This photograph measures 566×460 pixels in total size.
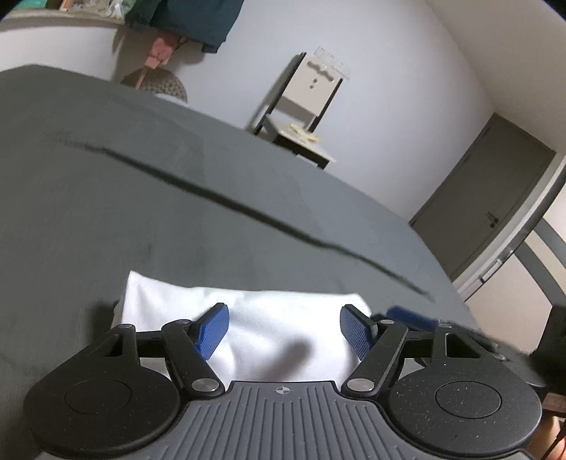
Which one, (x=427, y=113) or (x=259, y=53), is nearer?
(x=259, y=53)

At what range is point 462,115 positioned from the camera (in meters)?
2.001

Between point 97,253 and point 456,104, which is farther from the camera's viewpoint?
point 456,104

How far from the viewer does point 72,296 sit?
0.380 feet

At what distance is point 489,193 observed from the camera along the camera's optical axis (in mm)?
2021

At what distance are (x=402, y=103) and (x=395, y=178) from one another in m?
0.747

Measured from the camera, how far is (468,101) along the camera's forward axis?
1892 millimetres

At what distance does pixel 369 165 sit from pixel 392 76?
84.4 centimetres

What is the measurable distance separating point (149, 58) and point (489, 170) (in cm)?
306.3

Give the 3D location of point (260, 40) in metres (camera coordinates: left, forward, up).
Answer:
(0.131, 1.331, 1.338)

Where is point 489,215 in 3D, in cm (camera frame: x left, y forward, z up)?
(-204.9, 197.8, 29.9)

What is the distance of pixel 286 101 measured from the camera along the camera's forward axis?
161.4cm

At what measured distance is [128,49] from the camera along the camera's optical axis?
3.224ft

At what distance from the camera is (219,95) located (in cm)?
152.2

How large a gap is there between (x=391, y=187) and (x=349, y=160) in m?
0.604

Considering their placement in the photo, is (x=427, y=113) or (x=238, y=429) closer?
(x=238, y=429)

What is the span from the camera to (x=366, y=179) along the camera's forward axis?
2.260 m
